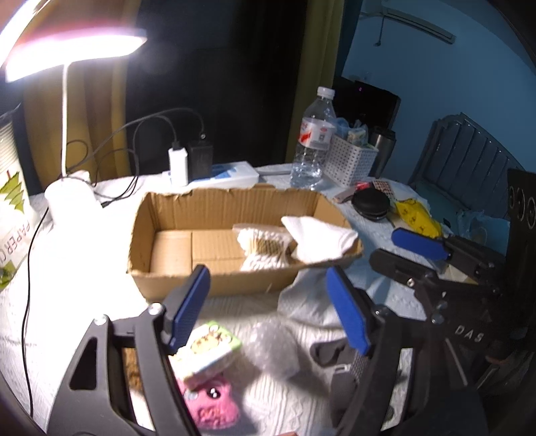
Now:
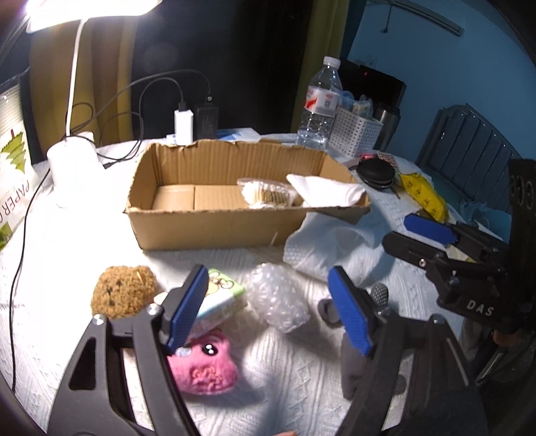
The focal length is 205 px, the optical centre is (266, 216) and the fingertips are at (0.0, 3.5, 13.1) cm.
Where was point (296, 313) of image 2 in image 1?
[290, 356]
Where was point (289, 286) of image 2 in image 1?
[283, 333]
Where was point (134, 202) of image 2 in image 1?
[134, 258]
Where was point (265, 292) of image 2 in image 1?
[261, 341]
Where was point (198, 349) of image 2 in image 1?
[203, 393]
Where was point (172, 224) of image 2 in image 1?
[172, 284]
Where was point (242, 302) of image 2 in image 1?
[240, 353]
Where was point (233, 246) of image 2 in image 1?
[231, 294]
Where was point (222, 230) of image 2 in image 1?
[219, 285]
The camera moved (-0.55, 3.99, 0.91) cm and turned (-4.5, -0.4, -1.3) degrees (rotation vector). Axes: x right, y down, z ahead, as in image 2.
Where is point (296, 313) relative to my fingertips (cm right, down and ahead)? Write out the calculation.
Same point in image 1: (290, 356)
Lens distortion: too large to triangulate
Depth ≈ 12.7 cm
Right of the camera ≈ 2.0 cm
Down from the camera ≈ 6.5 cm
From the fingertips = (right, down, depth) - fingertips = (2.0, 6.5, 12.7) - (0.0, 3.5, 13.1) = (2.0, 3.0, -0.4) cm
Between the fingers? no
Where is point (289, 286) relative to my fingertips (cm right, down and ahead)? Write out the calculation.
Same point in image 1: (283, 333)
Lens distortion: too large to triangulate
Depth ≈ 13.9 cm
Right of the camera ≈ 1.6 cm
Down from the camera ≈ 5.0 cm
From the fingertips = (right, down, depth) - fingertips = (1.6, 5.0, 13.9) - (0.0, 3.5, 13.1) = (1.6, 1.5, 0.8) cm
Between the fingers? maybe
